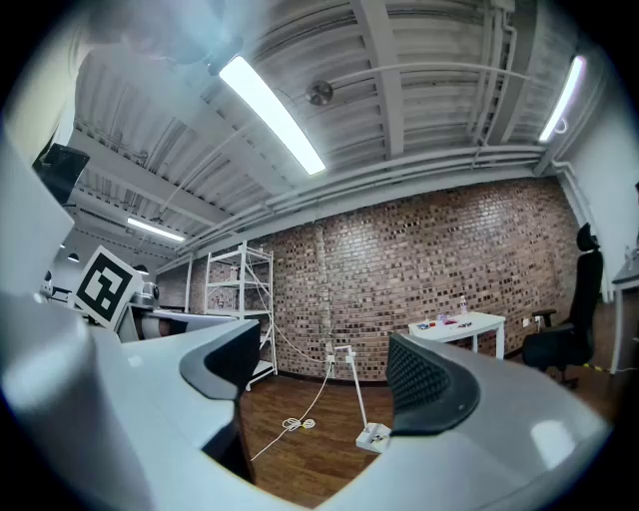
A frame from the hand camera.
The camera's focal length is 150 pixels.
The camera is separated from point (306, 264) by 2.21 m.
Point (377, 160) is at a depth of 1.96 m.
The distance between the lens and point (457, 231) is 1.50 m.
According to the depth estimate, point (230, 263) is 2.55 m from the camera.
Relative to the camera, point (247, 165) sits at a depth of 1.61 m.
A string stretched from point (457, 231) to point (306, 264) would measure 2.12 m.
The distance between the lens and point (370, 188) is 2.12 m.
